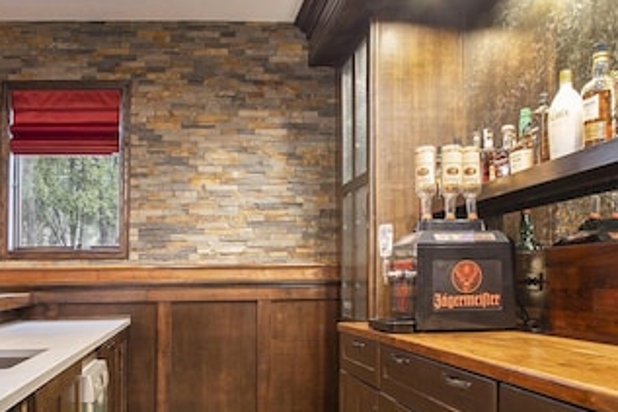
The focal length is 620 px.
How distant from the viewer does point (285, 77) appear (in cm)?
430

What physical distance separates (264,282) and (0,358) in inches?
80.6

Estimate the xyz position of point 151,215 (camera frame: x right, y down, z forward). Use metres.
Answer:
(-1.04, 0.07, 4.01)

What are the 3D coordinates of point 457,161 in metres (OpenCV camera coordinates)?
(0.62, -0.18, 2.83)

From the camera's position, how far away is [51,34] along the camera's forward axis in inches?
161

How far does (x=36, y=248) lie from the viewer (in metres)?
3.93

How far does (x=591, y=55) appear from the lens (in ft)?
8.10

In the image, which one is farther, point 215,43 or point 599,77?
point 215,43

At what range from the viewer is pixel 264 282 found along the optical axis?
3851mm

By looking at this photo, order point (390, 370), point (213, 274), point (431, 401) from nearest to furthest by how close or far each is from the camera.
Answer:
1. point (431, 401)
2. point (390, 370)
3. point (213, 274)

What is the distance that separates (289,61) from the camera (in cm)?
432

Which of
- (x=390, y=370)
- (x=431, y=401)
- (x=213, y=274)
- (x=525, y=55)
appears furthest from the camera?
(x=213, y=274)

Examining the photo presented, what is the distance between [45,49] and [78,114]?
0.48 m

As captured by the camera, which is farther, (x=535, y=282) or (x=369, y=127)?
(x=369, y=127)

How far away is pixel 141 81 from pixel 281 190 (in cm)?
117

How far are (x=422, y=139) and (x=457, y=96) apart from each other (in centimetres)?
28

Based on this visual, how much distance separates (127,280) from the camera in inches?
146

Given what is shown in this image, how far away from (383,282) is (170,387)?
57.5 inches

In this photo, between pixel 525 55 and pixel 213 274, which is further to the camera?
pixel 213 274

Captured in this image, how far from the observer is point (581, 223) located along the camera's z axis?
2.38m

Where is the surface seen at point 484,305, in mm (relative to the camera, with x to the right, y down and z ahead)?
(661, 393, 2477)

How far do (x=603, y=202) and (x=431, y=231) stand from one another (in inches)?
22.9

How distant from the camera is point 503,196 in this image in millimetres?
2684
